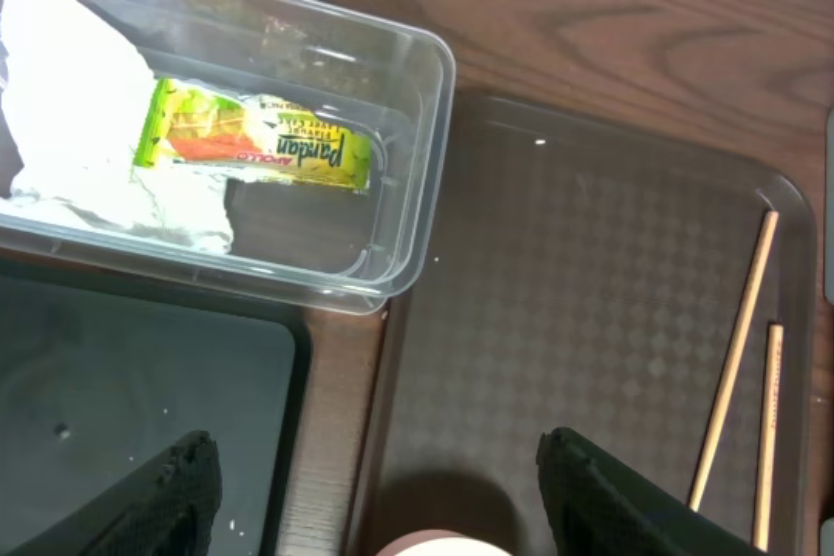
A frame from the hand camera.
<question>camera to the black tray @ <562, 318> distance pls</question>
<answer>34.2 cm</answer>
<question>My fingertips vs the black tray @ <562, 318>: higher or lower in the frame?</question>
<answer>lower</answer>
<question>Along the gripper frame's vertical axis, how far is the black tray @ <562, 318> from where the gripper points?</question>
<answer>down: 10.3 cm</answer>
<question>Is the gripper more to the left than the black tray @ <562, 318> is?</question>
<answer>yes</answer>
